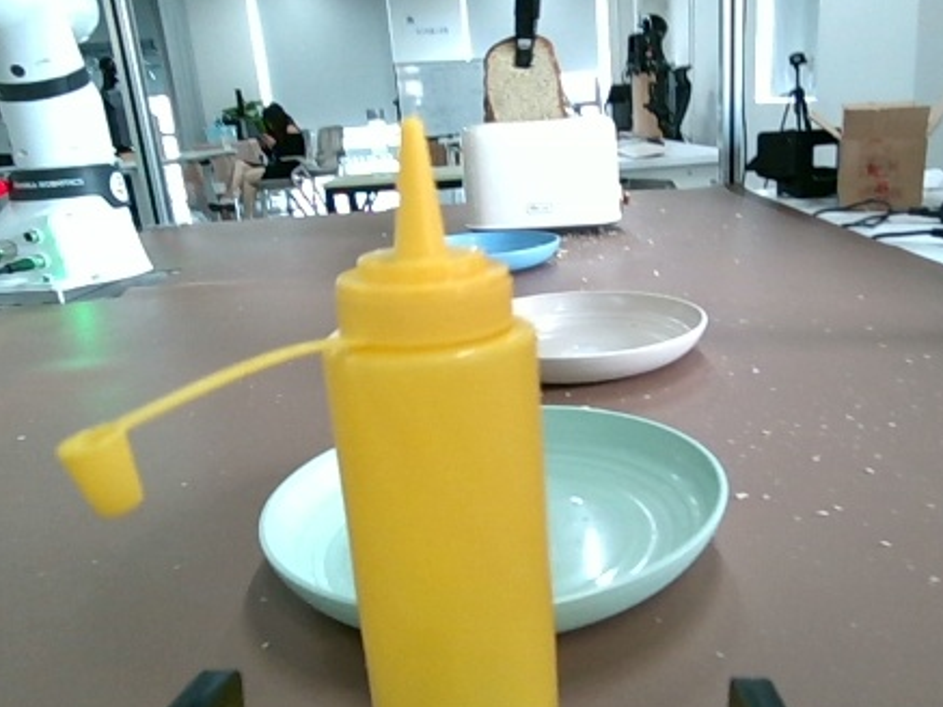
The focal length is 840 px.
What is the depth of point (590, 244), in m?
1.13
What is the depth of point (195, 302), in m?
0.92
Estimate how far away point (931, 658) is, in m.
0.28
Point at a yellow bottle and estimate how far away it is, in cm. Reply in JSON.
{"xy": [430, 367], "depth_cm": 16.9}
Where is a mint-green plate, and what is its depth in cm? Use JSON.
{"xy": [637, 490], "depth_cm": 38.9}
